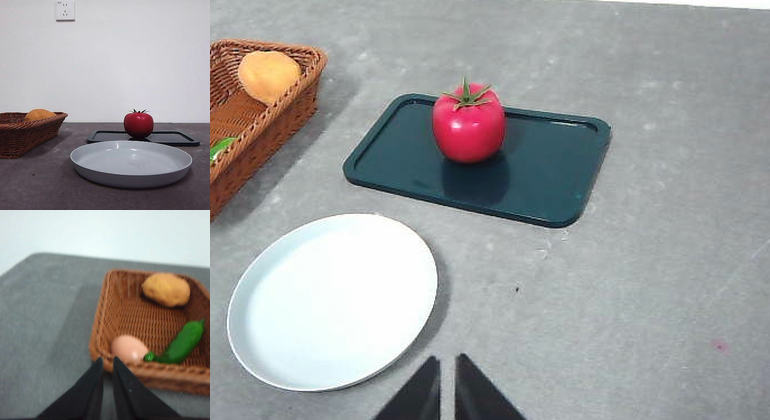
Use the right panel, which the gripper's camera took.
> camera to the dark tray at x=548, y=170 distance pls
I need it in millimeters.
522 mm
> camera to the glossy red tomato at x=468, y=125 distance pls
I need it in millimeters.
498 mm
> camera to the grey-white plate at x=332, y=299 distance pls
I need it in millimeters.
453 mm
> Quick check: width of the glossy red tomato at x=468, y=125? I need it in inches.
3.0 in
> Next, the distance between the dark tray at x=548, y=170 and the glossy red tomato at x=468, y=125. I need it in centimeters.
9.6 cm
